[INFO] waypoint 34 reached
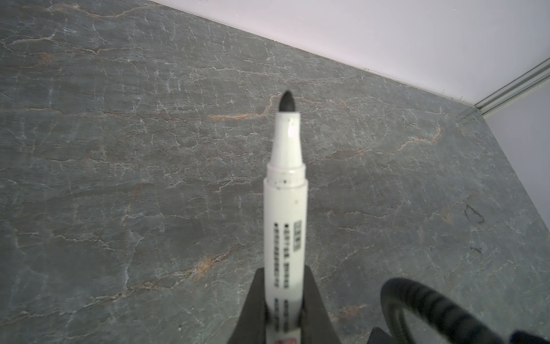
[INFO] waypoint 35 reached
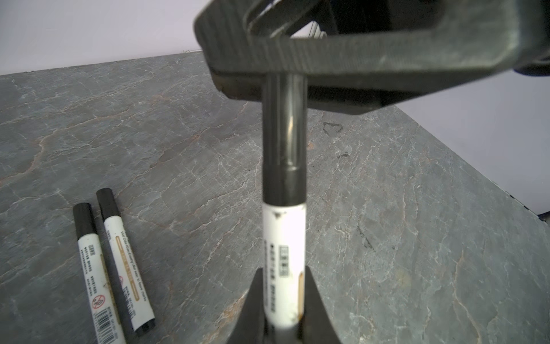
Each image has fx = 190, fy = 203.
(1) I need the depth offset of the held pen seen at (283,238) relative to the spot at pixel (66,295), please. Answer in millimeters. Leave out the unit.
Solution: -103
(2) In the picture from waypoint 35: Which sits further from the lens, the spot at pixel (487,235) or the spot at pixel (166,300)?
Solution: spot at pixel (487,235)
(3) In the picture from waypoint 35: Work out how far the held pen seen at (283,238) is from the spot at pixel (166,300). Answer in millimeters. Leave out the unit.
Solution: 178
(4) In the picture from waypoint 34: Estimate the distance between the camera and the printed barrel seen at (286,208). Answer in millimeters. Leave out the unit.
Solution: 57
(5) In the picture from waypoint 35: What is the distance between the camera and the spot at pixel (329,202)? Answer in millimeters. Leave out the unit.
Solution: 275
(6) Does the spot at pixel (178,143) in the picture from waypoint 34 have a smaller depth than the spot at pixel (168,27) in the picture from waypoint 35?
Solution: Yes.
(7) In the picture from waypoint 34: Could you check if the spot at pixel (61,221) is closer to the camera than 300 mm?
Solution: Yes.
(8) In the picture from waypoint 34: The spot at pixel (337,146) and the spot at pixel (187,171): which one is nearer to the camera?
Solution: spot at pixel (187,171)
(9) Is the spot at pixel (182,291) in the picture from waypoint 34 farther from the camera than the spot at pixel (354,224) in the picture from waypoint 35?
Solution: No.
